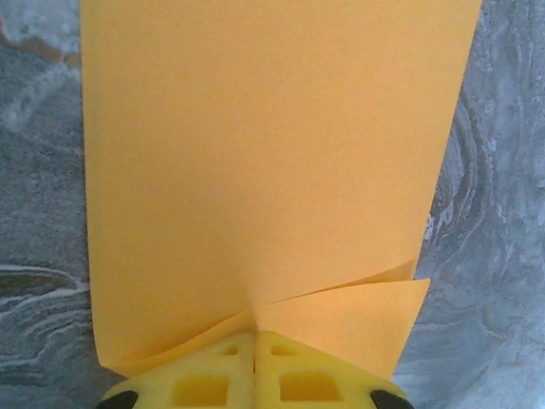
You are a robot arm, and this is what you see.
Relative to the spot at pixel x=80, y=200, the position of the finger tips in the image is lower.
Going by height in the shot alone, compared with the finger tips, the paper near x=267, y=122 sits higher.
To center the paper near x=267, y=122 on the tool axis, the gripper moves 0 centimeters to the right and 6 centimeters up.
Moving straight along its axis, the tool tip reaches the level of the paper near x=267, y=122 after 1 centimeter.
